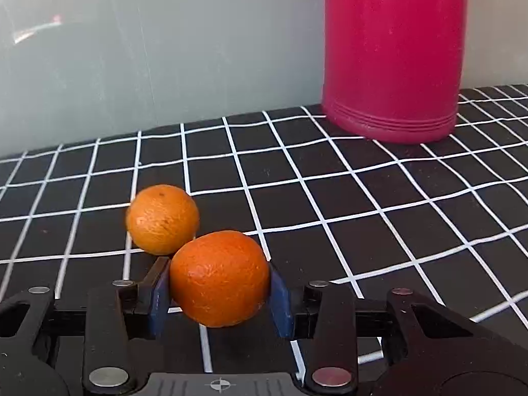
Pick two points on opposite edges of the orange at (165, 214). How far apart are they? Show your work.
True span ≈ 3.7 cm
Edge pixels: (133, 240), (190, 196)
Apparent span = sqrt((190 - 133)^2 + (240 - 196)^2) = 72 px
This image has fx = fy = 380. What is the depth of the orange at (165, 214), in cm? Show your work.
Depth = focal length * true span / apparent span = 380 * 3.7 / 72 = 19.5 cm
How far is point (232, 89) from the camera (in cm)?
37.4
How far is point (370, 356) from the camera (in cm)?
13.7
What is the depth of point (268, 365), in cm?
14.5
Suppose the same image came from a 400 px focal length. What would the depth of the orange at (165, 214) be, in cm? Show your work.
Depth = focal length * true span / apparent span = 400 * 3.7 / 72 = 20.6 cm
